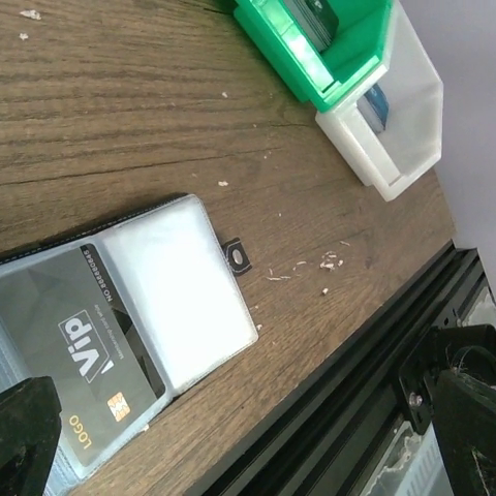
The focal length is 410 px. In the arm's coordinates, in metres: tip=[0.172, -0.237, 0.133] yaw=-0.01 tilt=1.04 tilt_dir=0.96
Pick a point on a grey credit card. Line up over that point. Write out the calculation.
Grey credit card: pixel (61, 310)
Spot straight below the gripper: (64, 401)
Offset right in the picture ≈ -0.006 m
Offset up in the picture ≈ 0.038 m
Picture right, in the arm's axes = (cos(yaw), sin(yaw)) = (cos(-0.01), sin(-0.01)) = (1.000, -0.010)
Picture up, in the arm's axes = (-sin(yaw), cos(yaw)) = (0.010, 1.000)
Move = offset right × picture right + offset up × picture up = -0.006 × (1.000, -0.010) + 0.038 × (0.010, 1.000) = (-0.006, 0.038) m
Target = tip + move = (0.172, -0.237) + (-0.006, 0.038) = (0.166, -0.199) m
Distance to move = √((-0.006)² + 0.038²) = 0.038 m
Lined up already (within 0.02 m)? 0.038 ≥ 0.02, so no
